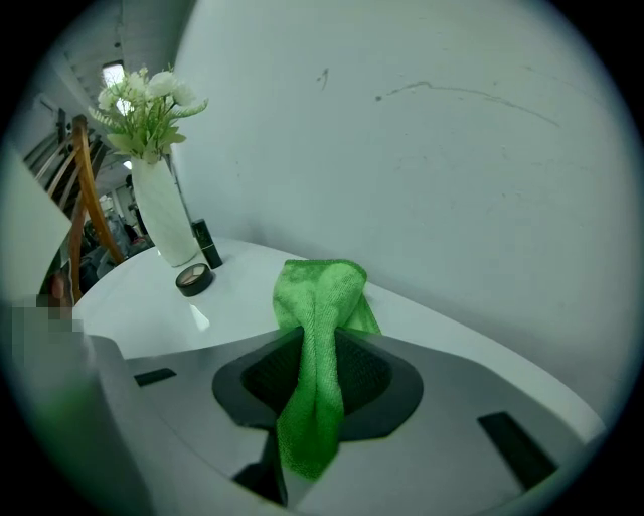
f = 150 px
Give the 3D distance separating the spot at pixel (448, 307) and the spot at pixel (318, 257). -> The distance is about 6.2 in.
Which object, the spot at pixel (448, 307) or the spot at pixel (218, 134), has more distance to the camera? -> Probably the spot at pixel (218, 134).
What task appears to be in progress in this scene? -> The gripper appears to be handling a green cloth at the table, possibly to wipe its surface.
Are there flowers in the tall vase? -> Yes, there are flowers in the tall vase.
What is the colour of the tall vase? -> White.
